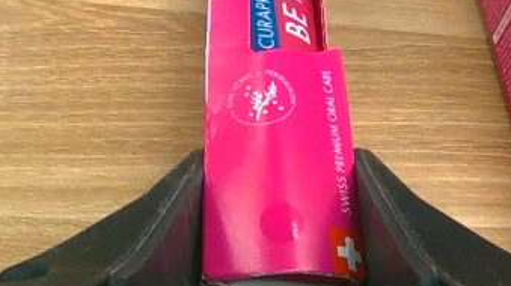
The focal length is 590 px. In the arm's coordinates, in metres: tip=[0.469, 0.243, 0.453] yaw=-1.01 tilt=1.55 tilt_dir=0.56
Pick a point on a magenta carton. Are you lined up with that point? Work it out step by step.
Magenta carton: at (281, 222)
Spot straight below the gripper: (281, 162)
Gap right in the image ≈ -0.003 m
Gap up in the image ≈ -0.027 m
Image right, in the arm's axes = (cos(yaw), sin(yaw)) = (cos(-1.01), sin(-1.01)) = (0.532, -0.847)
Image up, in the arm's axes = (-sin(yaw), cos(yaw)) = (0.847, 0.532)
Move = gap right × image right + gap up × image up = -0.003 × (0.532, -0.847) + (-0.027) × (0.847, 0.532) = (-0.024, -0.012) m
New position = tip + move = (0.469, 0.243) + (-0.024, -0.012) = (0.445, 0.231) m
Length of the move = √((-0.024)² + (-0.012)²) = 0.027 m
Lined up (within 0.02 m)? 0.027 ≥ 0.02, so no
